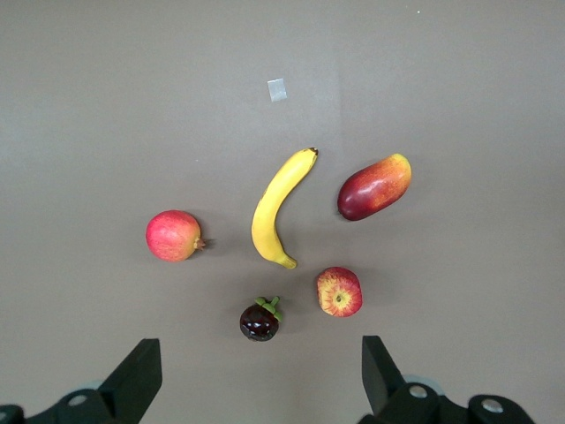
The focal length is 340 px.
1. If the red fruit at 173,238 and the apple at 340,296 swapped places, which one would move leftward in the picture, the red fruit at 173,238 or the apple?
The apple.
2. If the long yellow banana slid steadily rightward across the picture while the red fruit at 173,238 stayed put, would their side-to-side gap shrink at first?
No.
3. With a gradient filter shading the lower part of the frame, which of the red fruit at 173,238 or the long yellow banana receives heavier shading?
The red fruit.
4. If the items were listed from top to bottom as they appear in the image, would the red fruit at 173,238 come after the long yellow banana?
Yes.
